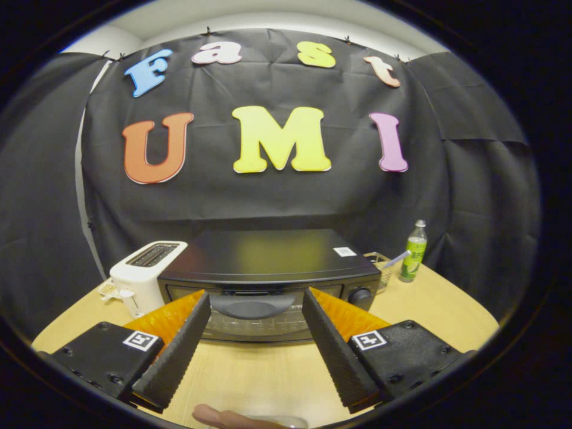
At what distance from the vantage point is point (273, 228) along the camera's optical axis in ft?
2.119

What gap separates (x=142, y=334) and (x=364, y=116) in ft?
3.076

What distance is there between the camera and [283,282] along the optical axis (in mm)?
231

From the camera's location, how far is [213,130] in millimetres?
607

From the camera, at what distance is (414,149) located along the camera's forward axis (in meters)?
0.719

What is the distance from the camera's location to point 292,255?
31.0 centimetres

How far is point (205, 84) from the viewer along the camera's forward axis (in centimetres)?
58.4

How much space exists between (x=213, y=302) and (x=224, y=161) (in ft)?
1.777

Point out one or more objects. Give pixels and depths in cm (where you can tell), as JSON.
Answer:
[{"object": "small wire basket", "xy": [379, 265]}, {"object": "green bottle", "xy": [413, 251], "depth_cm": 45.4}, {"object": "oven", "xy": [269, 280], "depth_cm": 23.3}, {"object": "white toaster", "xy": [146, 274], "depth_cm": 26.2}]

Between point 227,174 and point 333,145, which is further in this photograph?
point 333,145

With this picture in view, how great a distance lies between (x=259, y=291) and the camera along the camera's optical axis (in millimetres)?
228

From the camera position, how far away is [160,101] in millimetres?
553

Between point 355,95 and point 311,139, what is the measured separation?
0.382m

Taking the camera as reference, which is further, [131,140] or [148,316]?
[131,140]

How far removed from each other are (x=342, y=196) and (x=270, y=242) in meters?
0.406

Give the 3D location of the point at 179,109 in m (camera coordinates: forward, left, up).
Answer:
(0.576, 0.395, 0.487)

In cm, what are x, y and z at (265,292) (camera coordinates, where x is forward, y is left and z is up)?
(22.9, 2.4, -11.3)
